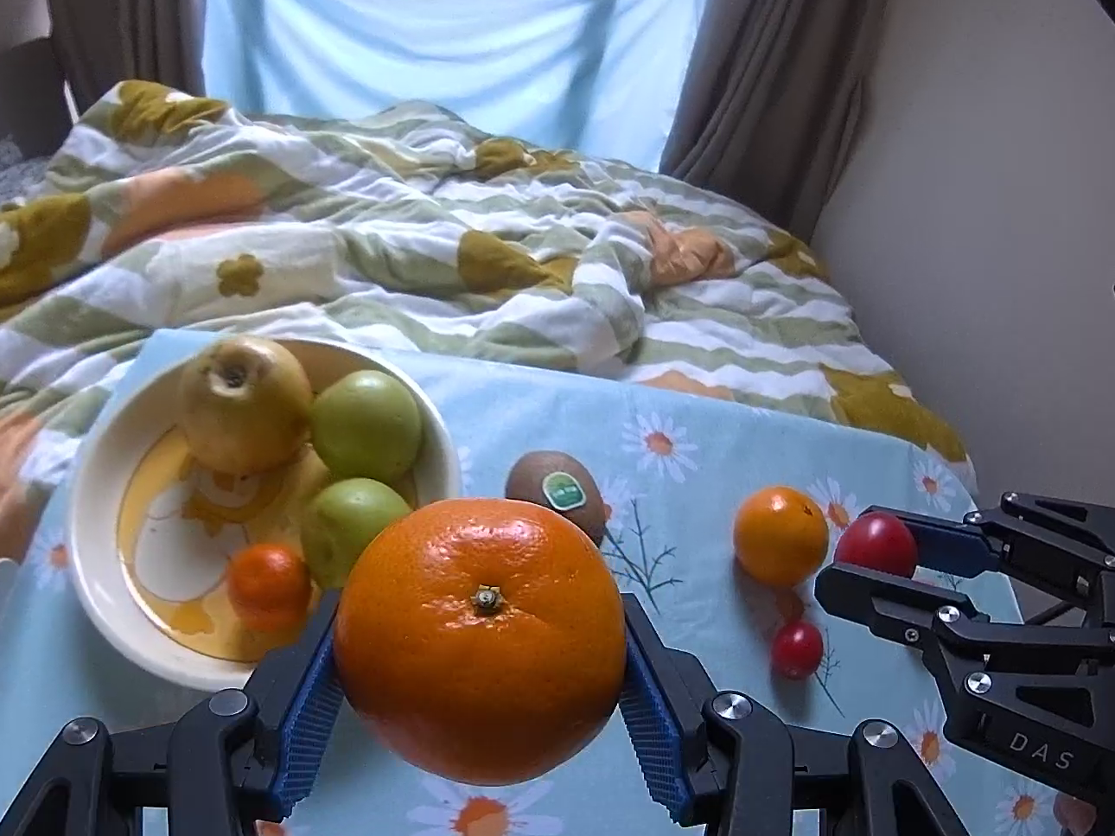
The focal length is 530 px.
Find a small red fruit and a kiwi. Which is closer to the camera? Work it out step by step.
Small red fruit: at (876, 543), depth ≈ 13.7 cm
Kiwi: at (555, 481), depth ≈ 25.2 cm
Depths: 13.7 < 25.2
Answer: small red fruit
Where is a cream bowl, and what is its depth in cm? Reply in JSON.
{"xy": [128, 434], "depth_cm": 24.5}
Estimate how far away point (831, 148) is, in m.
0.96
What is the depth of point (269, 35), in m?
0.99
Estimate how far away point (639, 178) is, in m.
1.05
